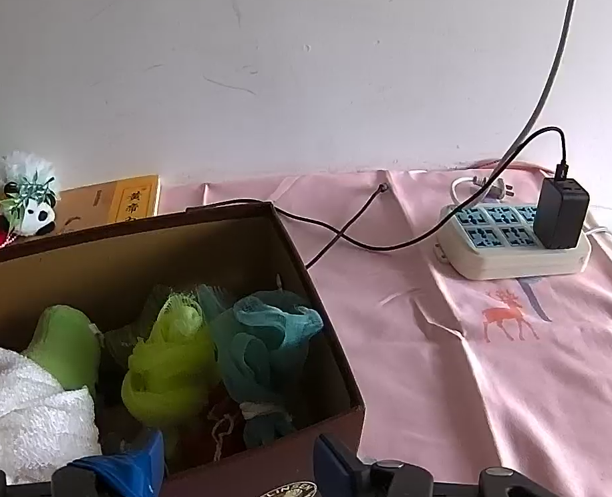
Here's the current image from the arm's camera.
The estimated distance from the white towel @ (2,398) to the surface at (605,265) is 23.7 inches.
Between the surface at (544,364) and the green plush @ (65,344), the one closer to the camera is the green plush @ (65,344).
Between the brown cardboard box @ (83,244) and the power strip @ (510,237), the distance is 16.2 inches.
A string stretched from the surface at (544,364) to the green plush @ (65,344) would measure 15.7 inches.
